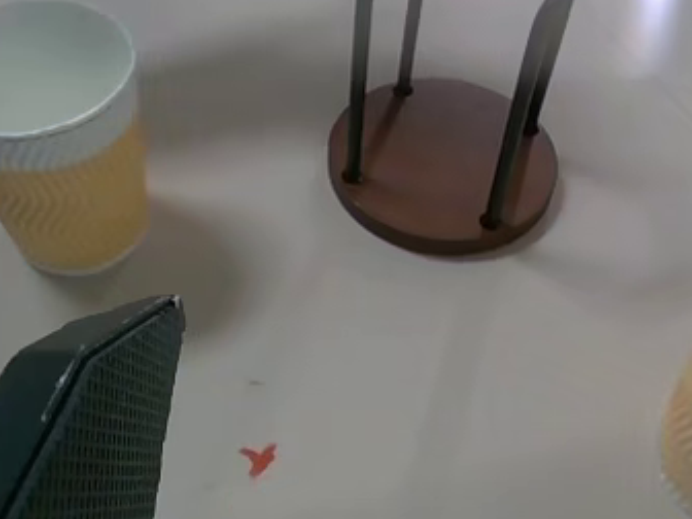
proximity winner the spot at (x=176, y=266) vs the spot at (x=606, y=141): spot at (x=176, y=266)
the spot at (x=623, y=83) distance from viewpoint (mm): 419
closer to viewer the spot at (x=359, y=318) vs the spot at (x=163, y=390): spot at (x=163, y=390)
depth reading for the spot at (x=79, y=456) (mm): 73
